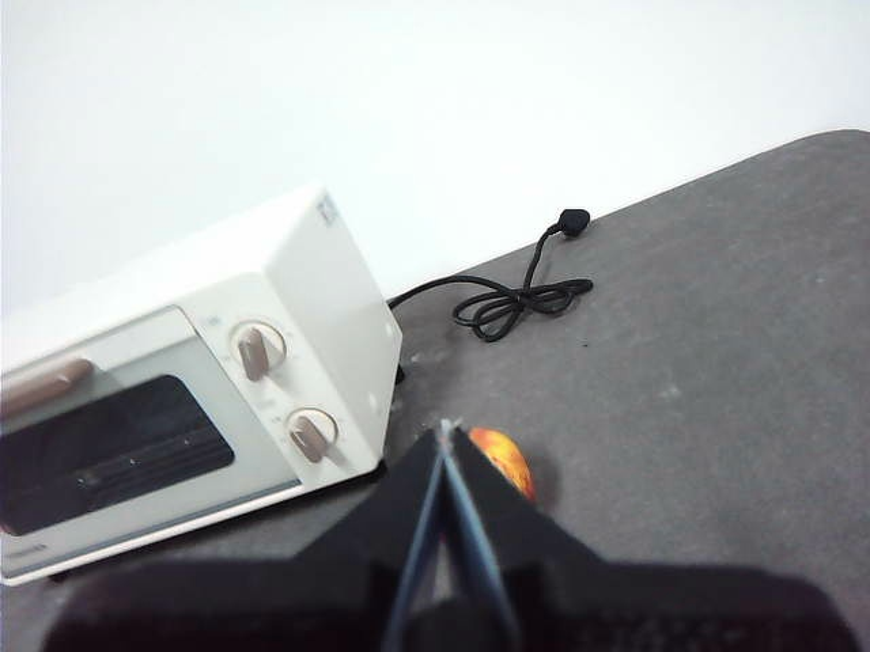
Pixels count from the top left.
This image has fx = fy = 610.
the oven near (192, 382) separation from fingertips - 34.1 cm
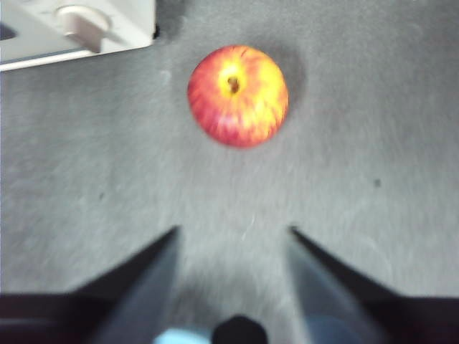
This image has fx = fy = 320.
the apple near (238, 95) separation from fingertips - 12.1 cm
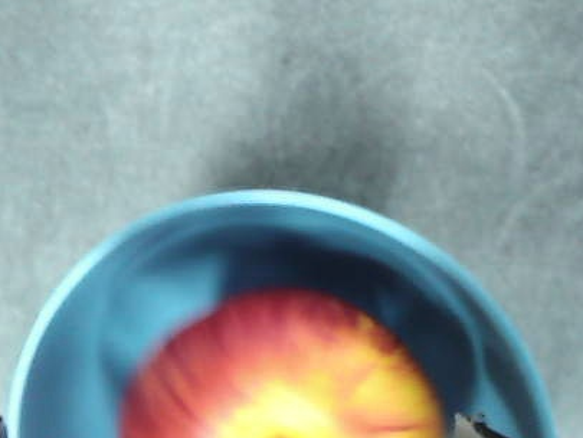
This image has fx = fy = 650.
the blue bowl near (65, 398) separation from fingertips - 5.5 cm
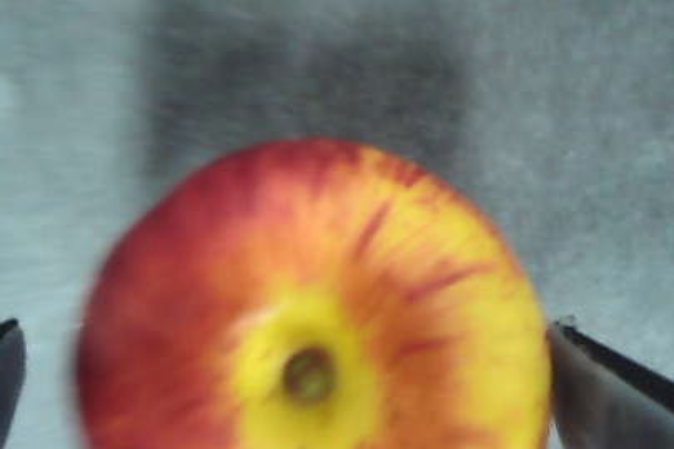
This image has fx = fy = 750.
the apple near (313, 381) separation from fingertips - 2.6 cm
